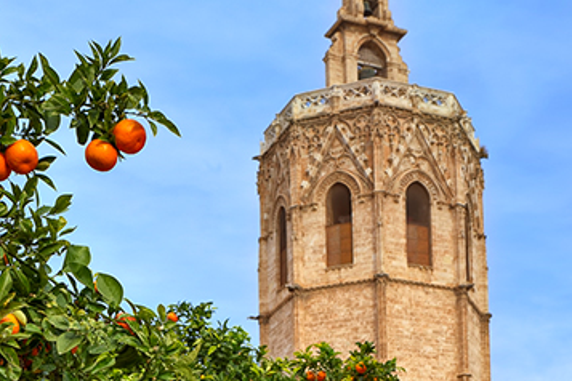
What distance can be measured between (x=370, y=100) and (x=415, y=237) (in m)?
6.20

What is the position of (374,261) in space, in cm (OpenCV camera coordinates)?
(364, 296, 4977)

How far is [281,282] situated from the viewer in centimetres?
5304

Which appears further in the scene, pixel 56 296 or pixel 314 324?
pixel 314 324

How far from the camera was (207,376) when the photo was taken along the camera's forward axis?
16.4 m

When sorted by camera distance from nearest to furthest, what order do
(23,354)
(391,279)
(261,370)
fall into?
(23,354)
(261,370)
(391,279)

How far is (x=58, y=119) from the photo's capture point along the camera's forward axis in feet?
18.7

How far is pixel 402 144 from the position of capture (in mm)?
51293

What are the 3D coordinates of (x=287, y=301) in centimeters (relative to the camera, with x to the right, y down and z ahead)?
(6, 477, 5108)

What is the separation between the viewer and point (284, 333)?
51.7 metres

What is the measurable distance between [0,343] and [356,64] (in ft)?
168

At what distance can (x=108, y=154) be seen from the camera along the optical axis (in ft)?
18.5

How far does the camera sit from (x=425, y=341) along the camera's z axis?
50080 millimetres

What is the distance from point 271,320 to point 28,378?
49.1 m

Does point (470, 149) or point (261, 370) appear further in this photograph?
point (470, 149)

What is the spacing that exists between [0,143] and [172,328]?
1.25m

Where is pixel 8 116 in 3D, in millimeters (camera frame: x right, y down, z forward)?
(-1348, -363, 5711)

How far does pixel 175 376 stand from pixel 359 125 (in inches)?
1803

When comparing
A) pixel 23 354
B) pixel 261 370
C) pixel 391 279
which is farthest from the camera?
pixel 391 279

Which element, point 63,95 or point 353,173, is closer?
point 63,95

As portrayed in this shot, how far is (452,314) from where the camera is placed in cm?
5096

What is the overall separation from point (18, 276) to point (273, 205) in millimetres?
49087

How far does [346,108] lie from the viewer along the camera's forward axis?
5180 centimetres
